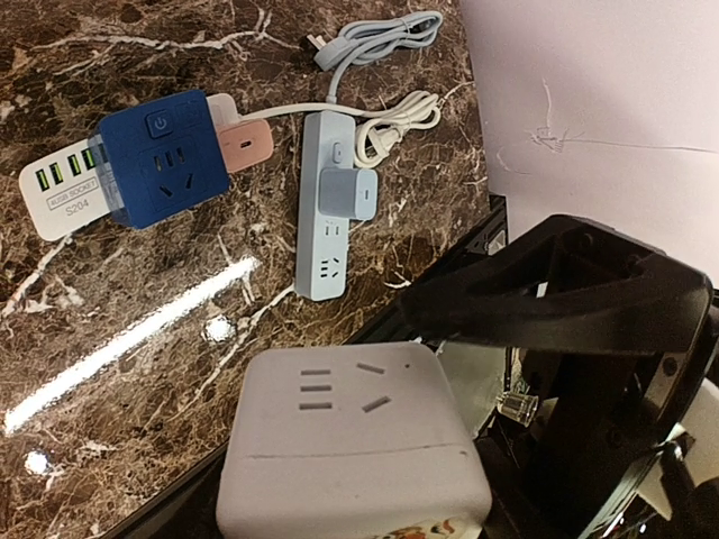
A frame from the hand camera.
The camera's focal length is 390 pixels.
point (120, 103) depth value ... 22 centimeters
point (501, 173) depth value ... 68 centimeters
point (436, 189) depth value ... 52 centimeters
